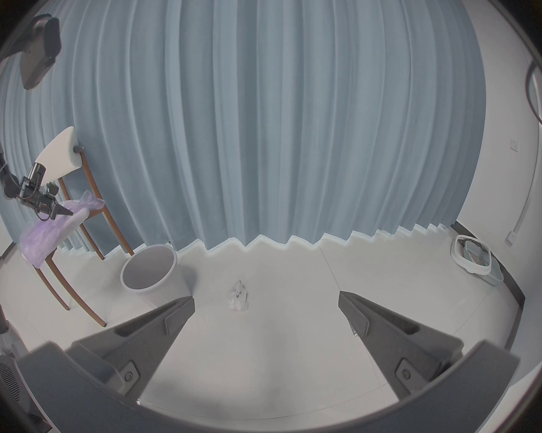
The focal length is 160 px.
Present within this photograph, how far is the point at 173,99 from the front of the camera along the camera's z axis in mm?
419

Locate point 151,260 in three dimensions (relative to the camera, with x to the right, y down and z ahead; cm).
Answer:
(-50.7, 18.2, 54.7)

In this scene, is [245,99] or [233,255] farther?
[233,255]

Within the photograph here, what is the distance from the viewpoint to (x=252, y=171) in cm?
65.5

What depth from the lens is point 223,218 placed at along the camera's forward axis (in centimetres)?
79.3

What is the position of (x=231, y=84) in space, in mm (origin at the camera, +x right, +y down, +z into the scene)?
(-138, -467, 443)

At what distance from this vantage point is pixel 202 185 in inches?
25.10

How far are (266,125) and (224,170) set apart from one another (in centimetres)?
26.0

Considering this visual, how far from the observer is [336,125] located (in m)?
0.55

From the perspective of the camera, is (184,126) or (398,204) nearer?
(184,126)

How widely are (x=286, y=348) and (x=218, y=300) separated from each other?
12.76 inches

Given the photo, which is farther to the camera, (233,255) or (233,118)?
(233,255)

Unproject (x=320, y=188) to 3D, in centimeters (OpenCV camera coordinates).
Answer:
(22.6, -12.7, 69.3)

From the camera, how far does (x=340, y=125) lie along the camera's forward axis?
553 millimetres

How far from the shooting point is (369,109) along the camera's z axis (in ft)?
1.66

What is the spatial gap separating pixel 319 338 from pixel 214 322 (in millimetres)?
383

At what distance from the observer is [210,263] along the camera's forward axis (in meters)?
0.74

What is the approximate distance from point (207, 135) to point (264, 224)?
20.07 inches

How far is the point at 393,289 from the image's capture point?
0.55 m

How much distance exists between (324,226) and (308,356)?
2.010 feet

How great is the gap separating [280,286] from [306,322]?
18.8 centimetres
